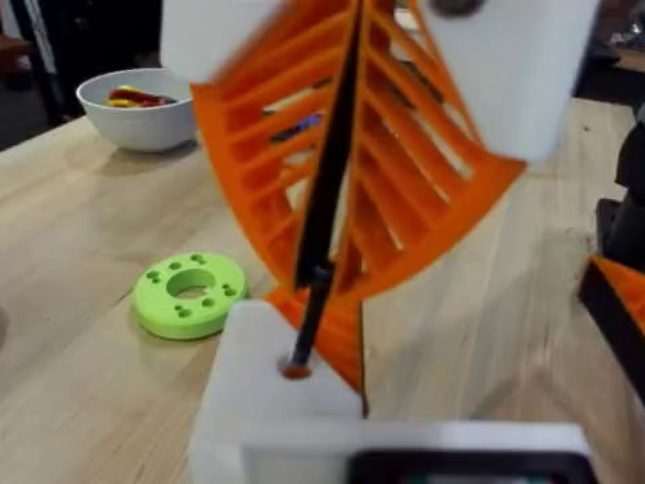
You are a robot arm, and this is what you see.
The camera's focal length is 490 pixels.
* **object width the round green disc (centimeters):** 8.6
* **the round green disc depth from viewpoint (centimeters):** 41.6
